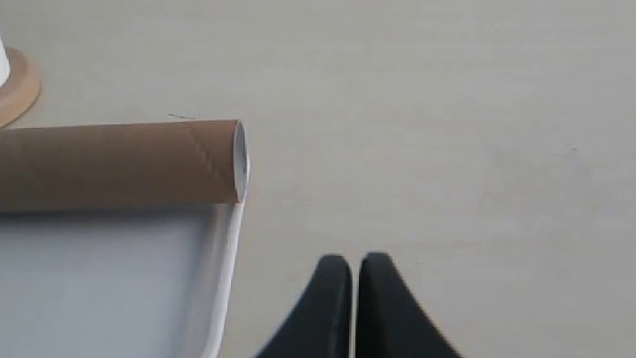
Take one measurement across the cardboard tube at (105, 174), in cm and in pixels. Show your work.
Physical size ≈ 4.7 cm
Edge pixels: (104, 126), (107, 208)
Size in the image = √((107 - 104)² + (208 - 126)²) = 82 px
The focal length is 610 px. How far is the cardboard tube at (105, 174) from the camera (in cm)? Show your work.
Distance from the camera = focal length · physical size / size in the image = 610 · 4.7 / 82 = 35.0 cm
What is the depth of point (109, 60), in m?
0.541
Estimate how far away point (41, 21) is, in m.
0.598
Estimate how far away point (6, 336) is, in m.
0.312
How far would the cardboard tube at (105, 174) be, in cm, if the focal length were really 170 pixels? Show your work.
Distance from the camera = focal length · physical size / size in the image = 170 · 4.7 / 82 = 9.7 cm
